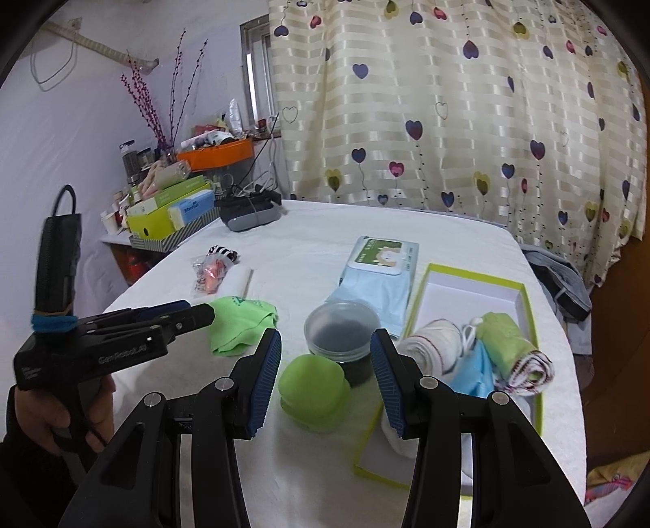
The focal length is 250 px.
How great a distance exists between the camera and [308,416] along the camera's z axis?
16.3 centimetres

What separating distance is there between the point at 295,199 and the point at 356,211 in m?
0.235

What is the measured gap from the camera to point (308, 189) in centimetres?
74.3

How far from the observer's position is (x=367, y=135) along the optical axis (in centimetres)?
64.8

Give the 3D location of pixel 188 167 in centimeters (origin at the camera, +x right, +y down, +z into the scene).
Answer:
(-45.5, -35.4, 70.4)

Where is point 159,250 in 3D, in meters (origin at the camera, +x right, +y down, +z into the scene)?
(-0.430, -0.058, 0.554)

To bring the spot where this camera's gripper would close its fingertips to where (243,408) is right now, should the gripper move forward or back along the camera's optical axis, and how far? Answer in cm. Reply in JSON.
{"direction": "back", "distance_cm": 6.0}

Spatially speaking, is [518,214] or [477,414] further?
[518,214]

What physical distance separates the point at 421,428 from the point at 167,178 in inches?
34.34

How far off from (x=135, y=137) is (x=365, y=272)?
4.199 ft

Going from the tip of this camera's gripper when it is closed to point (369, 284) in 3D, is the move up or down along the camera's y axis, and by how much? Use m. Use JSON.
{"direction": "up", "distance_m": 0.024}

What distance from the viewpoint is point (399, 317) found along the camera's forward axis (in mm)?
246

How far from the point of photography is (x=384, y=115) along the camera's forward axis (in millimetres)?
615

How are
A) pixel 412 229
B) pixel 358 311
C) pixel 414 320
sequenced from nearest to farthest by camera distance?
pixel 358 311 < pixel 414 320 < pixel 412 229

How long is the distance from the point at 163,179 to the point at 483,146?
996 mm

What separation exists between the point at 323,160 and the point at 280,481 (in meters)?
0.769

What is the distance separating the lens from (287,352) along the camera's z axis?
0.271 metres

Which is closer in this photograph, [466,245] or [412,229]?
[466,245]

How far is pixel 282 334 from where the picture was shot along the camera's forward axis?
29.4 cm

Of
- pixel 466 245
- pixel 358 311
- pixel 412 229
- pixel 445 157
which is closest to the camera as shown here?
pixel 358 311

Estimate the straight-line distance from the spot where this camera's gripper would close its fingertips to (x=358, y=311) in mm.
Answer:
109

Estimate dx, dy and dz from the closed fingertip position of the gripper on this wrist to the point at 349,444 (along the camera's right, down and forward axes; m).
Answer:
(0.022, 0.112, 0.048)

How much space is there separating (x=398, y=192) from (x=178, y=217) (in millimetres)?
654

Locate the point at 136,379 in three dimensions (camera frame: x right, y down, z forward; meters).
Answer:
(-0.240, 0.137, 0.233)

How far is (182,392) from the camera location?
0.225m

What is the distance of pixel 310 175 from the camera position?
724 mm

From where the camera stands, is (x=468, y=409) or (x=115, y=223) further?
(x=115, y=223)
